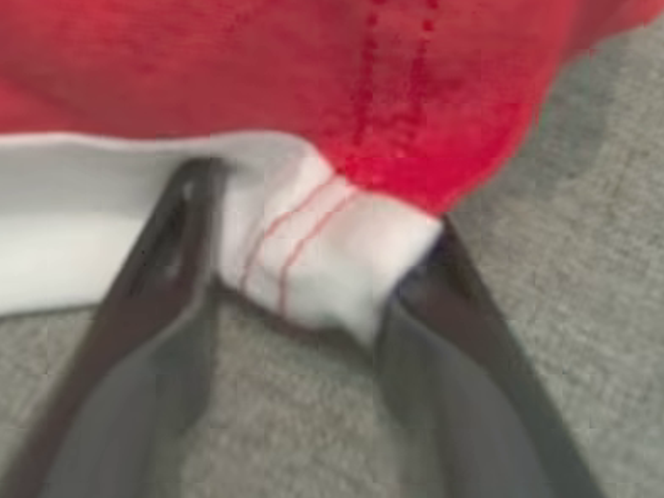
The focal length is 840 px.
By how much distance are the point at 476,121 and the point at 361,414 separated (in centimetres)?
3.3

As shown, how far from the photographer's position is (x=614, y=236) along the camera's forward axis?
10.6 centimetres

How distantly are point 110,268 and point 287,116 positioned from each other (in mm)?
26

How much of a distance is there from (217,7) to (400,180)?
0.027 meters

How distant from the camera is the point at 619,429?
9.6cm

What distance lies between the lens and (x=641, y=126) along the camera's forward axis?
0.114m

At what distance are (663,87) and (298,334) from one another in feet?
0.207

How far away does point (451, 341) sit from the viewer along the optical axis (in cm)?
7.8

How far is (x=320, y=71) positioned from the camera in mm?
87

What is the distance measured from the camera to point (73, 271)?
3.68 inches

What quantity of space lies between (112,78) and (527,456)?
0.172 feet

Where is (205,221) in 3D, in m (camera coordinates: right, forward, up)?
(-0.013, 0.088, 0.003)

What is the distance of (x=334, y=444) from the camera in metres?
0.092

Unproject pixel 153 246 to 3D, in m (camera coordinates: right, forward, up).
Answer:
(-0.018, 0.085, 0.000)

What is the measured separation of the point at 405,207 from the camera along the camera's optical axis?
9.0cm

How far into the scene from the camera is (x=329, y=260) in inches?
3.46

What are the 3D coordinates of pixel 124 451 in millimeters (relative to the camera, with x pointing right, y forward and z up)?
(-16, 69, -16)
